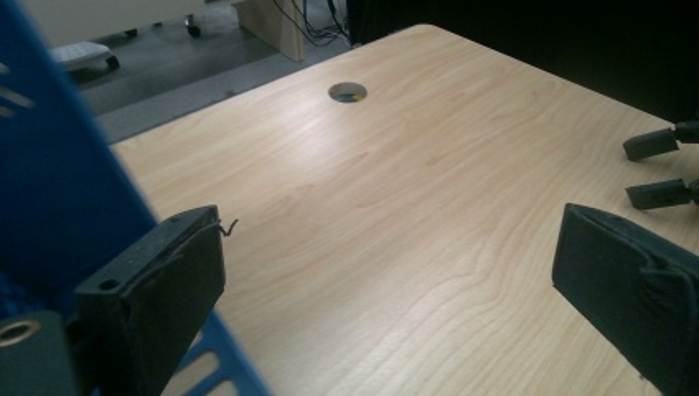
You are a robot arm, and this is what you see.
From the viewpoint of this photo, the point at (201, 216) is 0.084 meters away.
Relative to the camera, the point at (396, 23) is deeper than the point at (495, 220) by 1.304 meters.
From the lens, the point at (595, 266) is about 0.078 meters away.
The point at (548, 236) appears at a camera distance of 0.309 meters.
From where the picture was taken, the point at (294, 301) is about 0.265 meters away.
The point at (253, 365) is at a depth of 0.235 meters.
